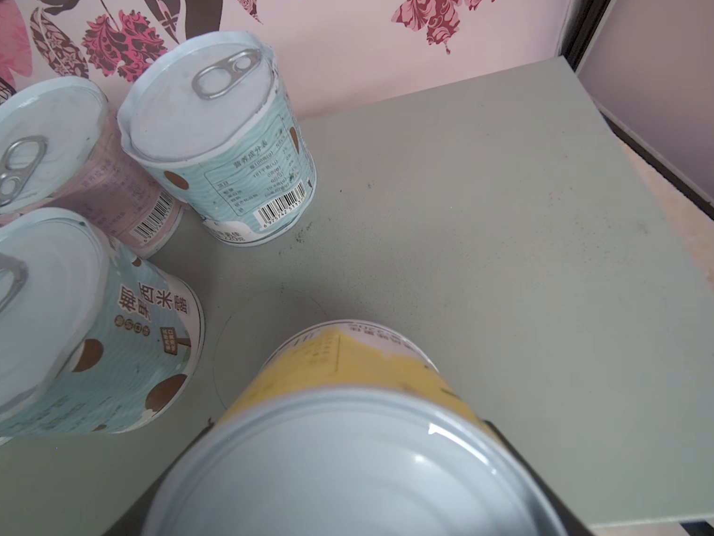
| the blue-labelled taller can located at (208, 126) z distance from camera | 126mm |
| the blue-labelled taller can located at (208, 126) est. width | 63mm |
